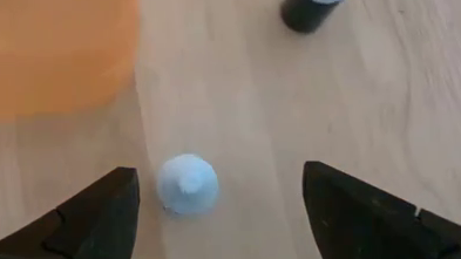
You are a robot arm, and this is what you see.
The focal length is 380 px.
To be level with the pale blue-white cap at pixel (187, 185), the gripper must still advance 1.4 cm.
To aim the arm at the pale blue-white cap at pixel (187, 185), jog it 1.0 cm left and 1.2 cm down.
